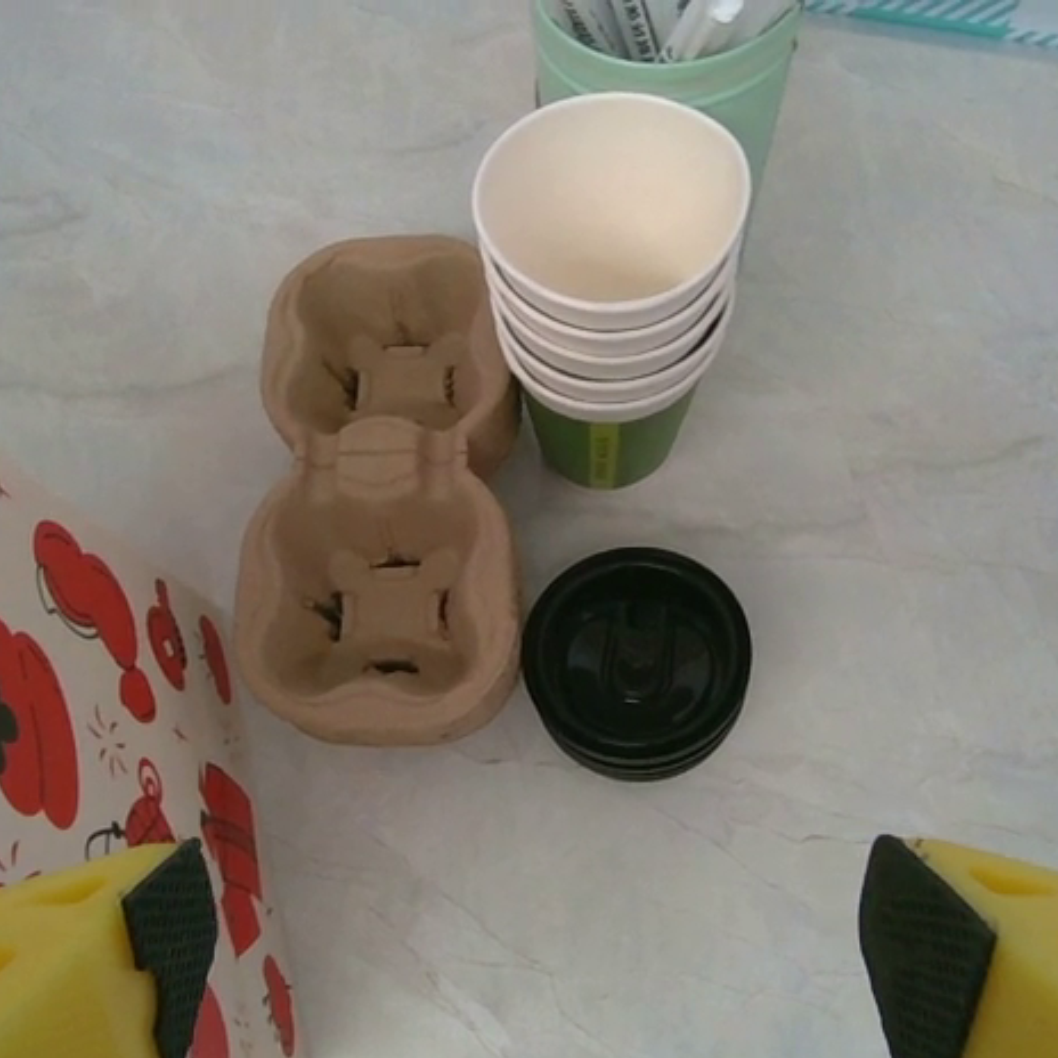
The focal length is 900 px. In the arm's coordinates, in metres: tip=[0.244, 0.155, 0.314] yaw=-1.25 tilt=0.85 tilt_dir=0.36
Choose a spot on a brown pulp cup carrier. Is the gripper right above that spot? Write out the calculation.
Brown pulp cup carrier: at (377, 550)
Where the gripper would land: (569, 913)
Gap right in the picture ≈ -0.076 m
Gap up in the picture ≈ 0.141 m
Picture right, in the arm's axes = (cos(yaw), sin(yaw)) = (cos(-1.25), sin(-1.25)) = (0.315, -0.949)
Picture up, in the arm's axes = (-sin(yaw), cos(yaw)) = (0.949, 0.315)
Move = gap right × picture right + gap up × picture up = -0.076 × (0.315, -0.949) + 0.141 × (0.949, 0.315) = (0.110, 0.117) m
Goal = tip + move = (0.244, 0.155) + (0.110, 0.117) = (0.354, 0.272) m
Distance to move = √(0.110² + 0.117²) = 0.161 m
Lined up (within 0.02 m)? 0.161 ≥ 0.02, so no
